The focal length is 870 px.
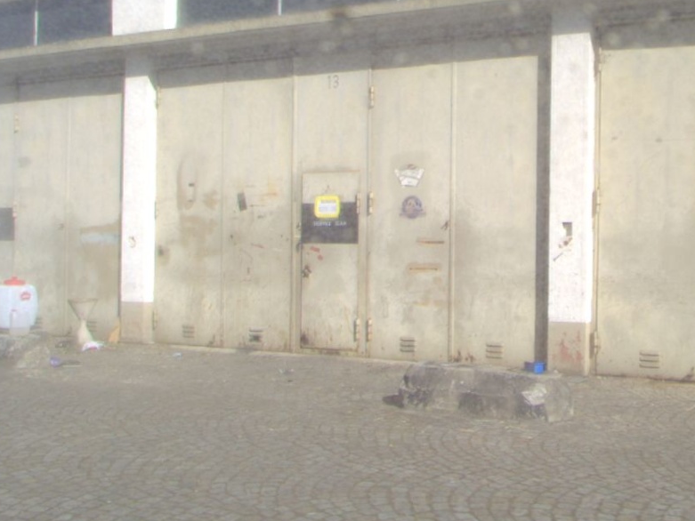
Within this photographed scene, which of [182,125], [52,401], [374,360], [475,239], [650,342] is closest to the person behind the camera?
[52,401]

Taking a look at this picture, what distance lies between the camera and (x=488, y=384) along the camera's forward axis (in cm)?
700

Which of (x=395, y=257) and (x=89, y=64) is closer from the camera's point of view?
(x=395, y=257)

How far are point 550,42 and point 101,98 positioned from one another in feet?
21.5

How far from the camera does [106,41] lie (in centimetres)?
1187

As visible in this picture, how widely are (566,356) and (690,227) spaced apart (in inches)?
71.2

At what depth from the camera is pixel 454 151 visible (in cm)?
977

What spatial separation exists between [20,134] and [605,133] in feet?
28.8

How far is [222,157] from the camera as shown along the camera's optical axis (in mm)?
11476

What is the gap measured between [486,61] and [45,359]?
576 cm

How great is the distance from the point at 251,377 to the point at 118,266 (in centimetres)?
385

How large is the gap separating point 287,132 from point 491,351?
369 centimetres

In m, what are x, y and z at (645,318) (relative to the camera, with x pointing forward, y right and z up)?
(8.65, 3.04, -0.58)

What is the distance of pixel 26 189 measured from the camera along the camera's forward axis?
1336 cm

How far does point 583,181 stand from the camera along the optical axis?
8878mm

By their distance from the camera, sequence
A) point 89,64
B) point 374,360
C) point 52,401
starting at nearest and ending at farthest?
point 52,401 → point 374,360 → point 89,64

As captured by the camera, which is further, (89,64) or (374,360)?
(89,64)

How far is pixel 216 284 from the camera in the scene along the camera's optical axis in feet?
37.8

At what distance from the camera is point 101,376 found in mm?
9664

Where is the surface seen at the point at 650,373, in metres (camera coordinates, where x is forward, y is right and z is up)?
(8.64, 3.08, -1.11)

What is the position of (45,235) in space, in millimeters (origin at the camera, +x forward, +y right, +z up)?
(13120, -4302, 362)

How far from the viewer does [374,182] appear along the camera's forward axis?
33.9 feet

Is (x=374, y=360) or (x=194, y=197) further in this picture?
(x=194, y=197)
